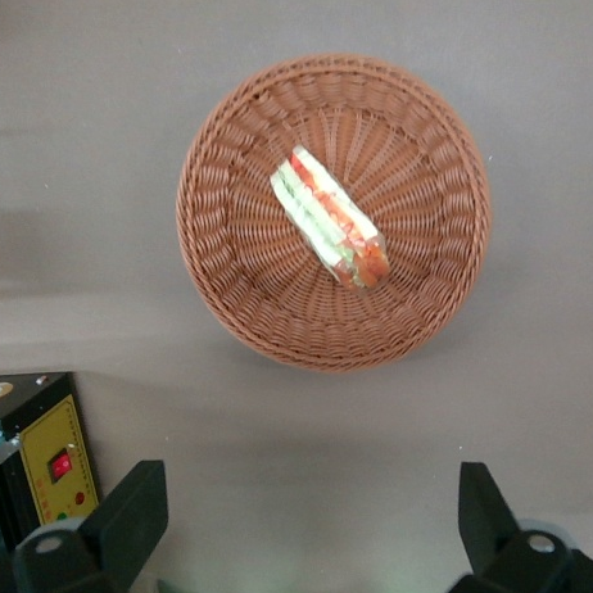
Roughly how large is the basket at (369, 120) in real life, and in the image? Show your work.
Physical size ≈ 28.9 cm
Opposite edges: (222, 101), (445, 324)
Size in pixels = sqrt((445 - 222)^2 + (324 - 101)^2) = 315 px
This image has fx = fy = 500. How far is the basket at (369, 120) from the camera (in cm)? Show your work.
Distance = focal length * physical size / size in pixels = 500 * 28.9 / 315 = 45.9 cm
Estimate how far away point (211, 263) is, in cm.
48.9
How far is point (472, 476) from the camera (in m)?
0.134
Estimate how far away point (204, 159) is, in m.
0.456
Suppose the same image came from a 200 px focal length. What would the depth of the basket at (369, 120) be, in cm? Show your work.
Distance = focal length * physical size / size in pixels = 200 * 28.9 / 315 = 18.3 cm
